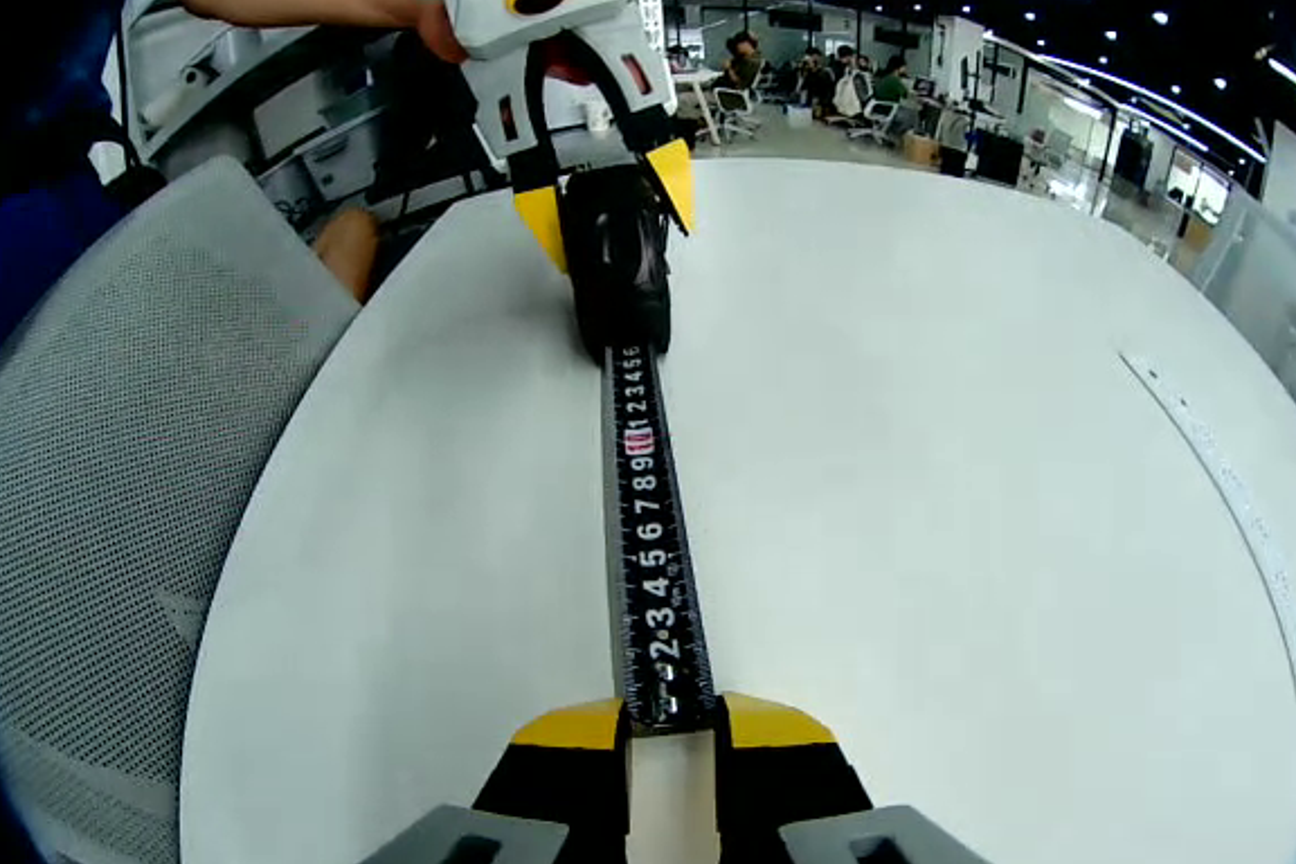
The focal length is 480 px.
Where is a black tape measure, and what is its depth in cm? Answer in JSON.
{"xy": [669, 689], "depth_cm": 11.1}
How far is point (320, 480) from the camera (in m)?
0.194
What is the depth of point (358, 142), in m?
0.900
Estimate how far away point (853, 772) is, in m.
0.070
